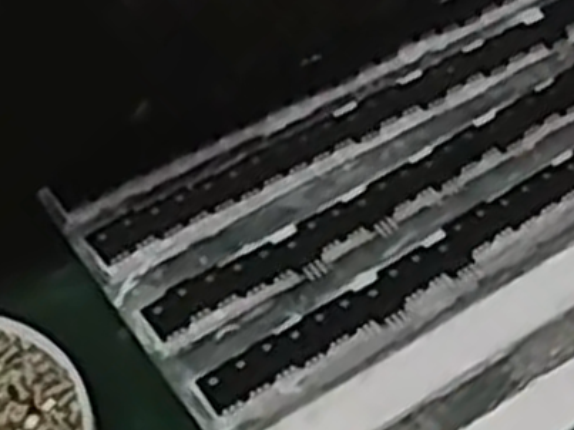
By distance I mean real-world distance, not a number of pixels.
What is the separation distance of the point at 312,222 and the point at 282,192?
0.064 ft

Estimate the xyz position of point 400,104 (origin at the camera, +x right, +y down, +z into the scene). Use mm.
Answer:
(44, -43, 442)

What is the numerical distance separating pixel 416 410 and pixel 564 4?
0.645 feet

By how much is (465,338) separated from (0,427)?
150 mm

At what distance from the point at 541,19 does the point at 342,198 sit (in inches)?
4.84

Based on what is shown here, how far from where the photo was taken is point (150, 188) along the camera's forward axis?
1.419 feet

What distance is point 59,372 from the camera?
1.256 ft

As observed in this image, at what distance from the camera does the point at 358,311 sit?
0.387 metres

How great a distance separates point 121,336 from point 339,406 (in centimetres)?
8.0

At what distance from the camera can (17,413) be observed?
0.375m

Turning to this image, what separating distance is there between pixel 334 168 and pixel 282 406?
0.100m

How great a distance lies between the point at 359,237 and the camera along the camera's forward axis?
15.97 inches

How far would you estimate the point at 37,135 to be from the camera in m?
0.465

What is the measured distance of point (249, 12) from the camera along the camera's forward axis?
20.82 inches

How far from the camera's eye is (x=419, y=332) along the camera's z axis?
1.258 ft

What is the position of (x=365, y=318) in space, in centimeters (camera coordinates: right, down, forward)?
(2.6, 3.5, 38.4)

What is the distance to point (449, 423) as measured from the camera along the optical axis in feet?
1.190

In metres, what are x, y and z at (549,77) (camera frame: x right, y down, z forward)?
(0.106, -0.056, 0.454)
